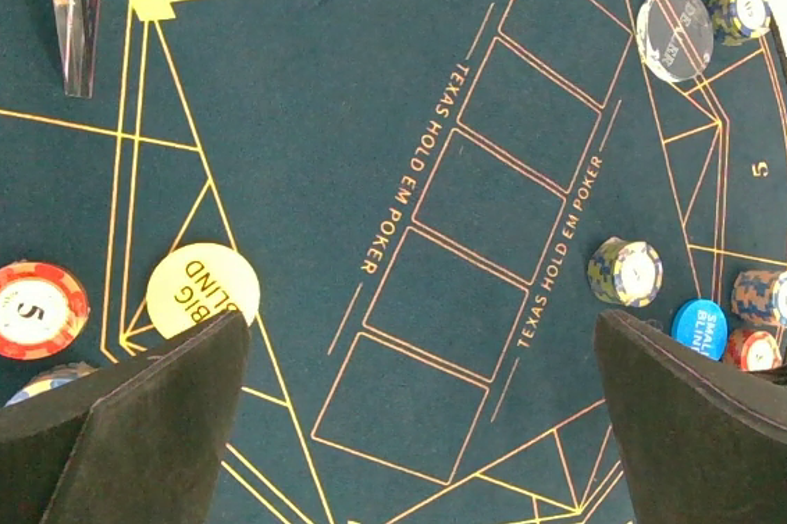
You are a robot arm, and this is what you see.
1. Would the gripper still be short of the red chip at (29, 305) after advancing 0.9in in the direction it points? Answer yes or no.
Yes.
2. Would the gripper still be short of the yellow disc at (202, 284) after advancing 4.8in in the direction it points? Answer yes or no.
No.
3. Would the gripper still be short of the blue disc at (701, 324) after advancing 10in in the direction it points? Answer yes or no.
No.
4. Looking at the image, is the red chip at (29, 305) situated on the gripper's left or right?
Left, no doubt.
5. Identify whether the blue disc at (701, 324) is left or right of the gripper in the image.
Looks like right.
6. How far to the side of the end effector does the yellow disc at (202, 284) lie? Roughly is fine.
4in left or so.
